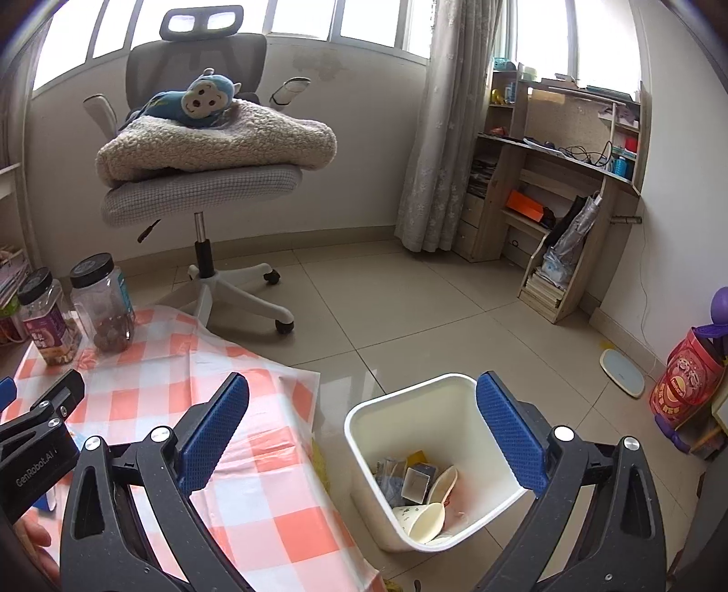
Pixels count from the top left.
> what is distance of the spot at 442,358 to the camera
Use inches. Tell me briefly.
Measured from the camera, the spot at 442,358 is 33.4 in away.
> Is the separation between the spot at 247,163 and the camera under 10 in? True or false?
false
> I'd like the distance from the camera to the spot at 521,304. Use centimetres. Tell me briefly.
In camera coordinates, the spot at 521,304 has a depth of 118.2 cm.
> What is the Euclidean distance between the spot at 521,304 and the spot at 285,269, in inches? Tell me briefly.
The estimated distance from the spot at 285,269 to the spot at 521,304 is 43.5 in.
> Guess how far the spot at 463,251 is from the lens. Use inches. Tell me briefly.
The distance from the camera to the spot at 463,251 is 60.0 in.
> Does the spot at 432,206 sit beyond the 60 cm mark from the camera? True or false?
true
